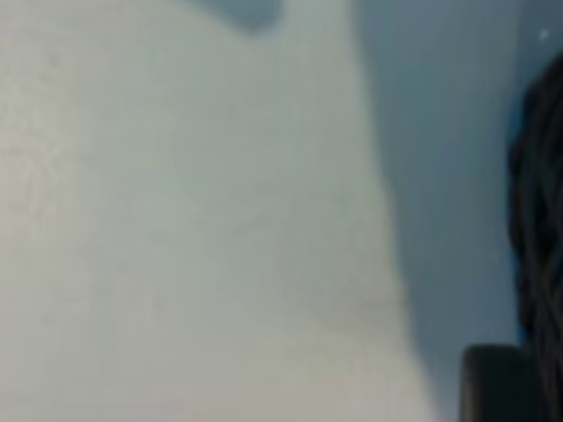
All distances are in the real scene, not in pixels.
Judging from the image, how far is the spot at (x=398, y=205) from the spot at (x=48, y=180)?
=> 6.7 cm.
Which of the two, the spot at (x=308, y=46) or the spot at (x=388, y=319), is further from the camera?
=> The spot at (x=388, y=319).
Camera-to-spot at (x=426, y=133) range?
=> 16.3 cm.
